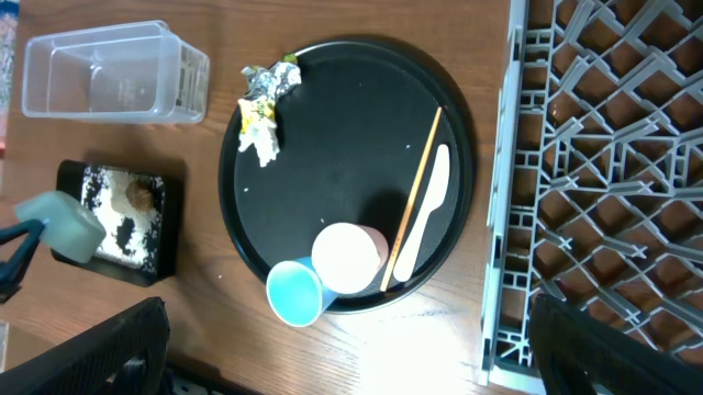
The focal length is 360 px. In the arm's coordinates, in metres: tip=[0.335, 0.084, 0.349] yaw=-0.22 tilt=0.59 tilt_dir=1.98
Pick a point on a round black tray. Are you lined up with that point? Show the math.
Round black tray: at (355, 115)
Going straight down, the gripper lands at: (456, 237)
Error right in the image ~ -0.130 m
Error up in the image ~ 0.157 m
Image right, in the arm's axes = (cos(yaw), sin(yaw)) = (cos(-0.22), sin(-0.22)) = (0.976, -0.218)
Image up, in the arm's axes = (-sin(yaw), cos(yaw)) = (0.218, 0.976)
Move = error right * image right + error up * image up = -0.130 * (0.976, -0.218) + 0.157 * (0.218, 0.976) = (-0.093, 0.182) m
Goal = tip + move = (0.335, 0.084) + (-0.093, 0.182) = (0.242, 0.266) m
Distance to move = sqrt((-0.093)**2 + 0.182**2) = 0.204 m
Lined up (within 0.02 m)? 0.204 >= 0.02, so no
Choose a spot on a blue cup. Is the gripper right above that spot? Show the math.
Blue cup: at (301, 297)
Going straight down, the gripper lands at: (456, 237)
Error right in the image ~ -0.174 m
Error up in the image ~ -0.074 m
Image right, in the arm's axes = (cos(yaw), sin(yaw)) = (cos(-0.22), sin(-0.22)) = (0.976, -0.218)
Image up, in the arm's axes = (-sin(yaw), cos(yaw)) = (0.218, 0.976)
Move = error right * image right + error up * image up = -0.174 * (0.976, -0.218) + (-0.074) * (0.218, 0.976) = (-0.186, -0.034) m
Goal = tip + move = (0.335, 0.084) + (-0.186, -0.034) = (0.149, 0.050) m
Distance to move = sqrt((-0.186)**2 + (-0.034)**2) = 0.189 m
Lined up (within 0.02 m)? 0.189 >= 0.02, so no
